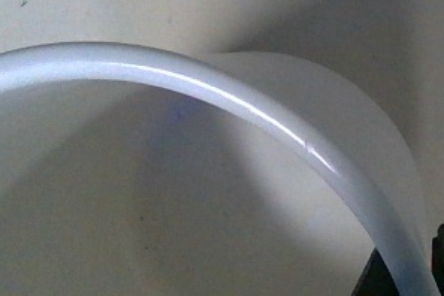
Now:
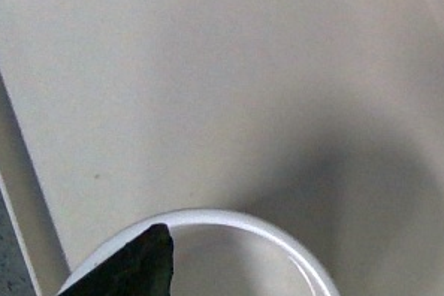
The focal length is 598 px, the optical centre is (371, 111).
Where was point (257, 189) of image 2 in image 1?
[268, 10]
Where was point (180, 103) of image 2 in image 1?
out of view
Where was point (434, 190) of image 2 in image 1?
out of view
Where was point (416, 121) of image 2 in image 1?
out of view
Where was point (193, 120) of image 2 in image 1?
out of view
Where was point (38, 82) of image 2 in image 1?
out of view
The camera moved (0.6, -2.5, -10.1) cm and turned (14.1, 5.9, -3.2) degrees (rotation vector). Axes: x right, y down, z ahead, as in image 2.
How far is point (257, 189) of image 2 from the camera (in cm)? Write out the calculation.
In image 1: (268, 10)
Lens distortion: small
Without the rotation = (268, 10) rotated by (-14.1, -5.9, 3.2) degrees = (206, 150)
Parallax in x = 206 − 257 = -51 px
Pixels from centre = 206 − 371 = -165 px
Depth = (focal length × move right − pixels from centre × move ahead) ÷ parallax = (598 × 0.6 − (-165) × (-10.1)) ÷ (-51) = (358.8 − 1666.5) ÷ (-51) = -1307.7 ÷ (-51) = 25.6 cm
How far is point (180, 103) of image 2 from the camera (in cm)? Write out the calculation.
In image 1: out of view, so can't triangulate
Depth by eye ≈ 26.9 cm
